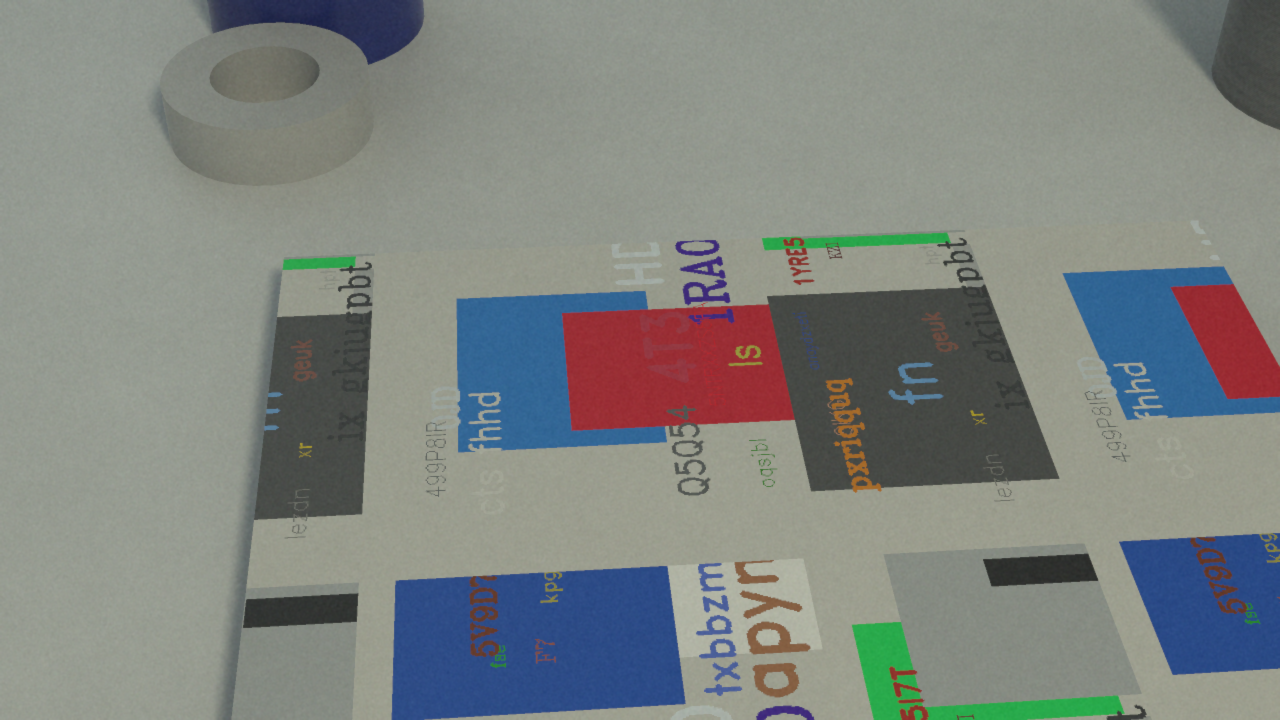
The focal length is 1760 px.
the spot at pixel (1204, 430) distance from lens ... 16.2 in.
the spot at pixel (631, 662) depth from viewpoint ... 14.0 in.
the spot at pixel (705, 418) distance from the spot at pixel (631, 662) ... 3.0 in.
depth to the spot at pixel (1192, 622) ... 14.4 in.
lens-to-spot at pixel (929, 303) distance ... 17.5 in.
